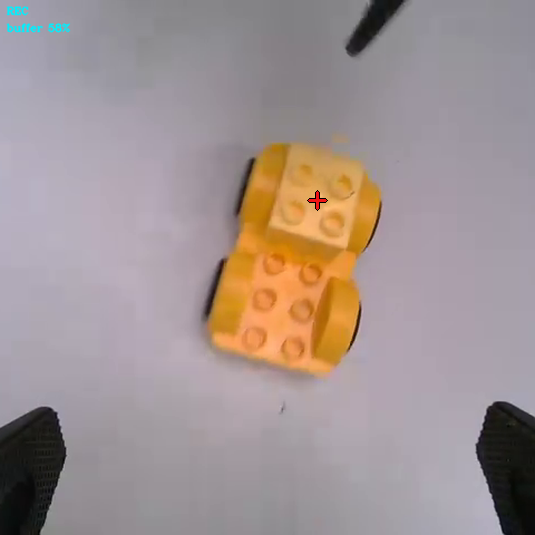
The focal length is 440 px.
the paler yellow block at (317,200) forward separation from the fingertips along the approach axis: 9 centimeters
